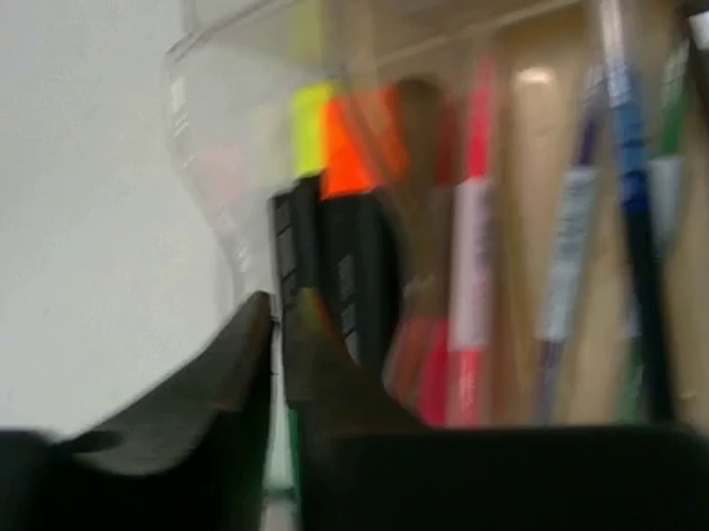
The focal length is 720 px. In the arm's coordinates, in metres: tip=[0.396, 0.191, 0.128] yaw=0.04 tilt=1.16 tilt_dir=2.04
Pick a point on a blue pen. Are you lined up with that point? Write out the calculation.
Blue pen: pixel (621, 75)
Where the gripper would land, going straight down: (469, 298)
Offset right in the image: about 0.036 m
Offset up in the image: about 0.062 m
Image right, in the arm's axes = (cos(yaw), sin(yaw)) = (cos(0.04), sin(0.04)) = (0.999, 0.040)
Image up, in the arm's axes = (-sin(yaw), cos(yaw)) = (-0.040, 0.999)
Move = offset right * image right + offset up * image up = 0.036 * (0.999, 0.040) + 0.062 * (-0.040, 0.999) = (0.033, 0.063) m
New position = tip + move = (0.396, 0.191) + (0.033, 0.063) = (0.429, 0.254) m
Length of the move = sqrt(0.033^2 + 0.063^2) = 0.071 m
Lined up (within 0.02 m)? 0.071 >= 0.02, so no
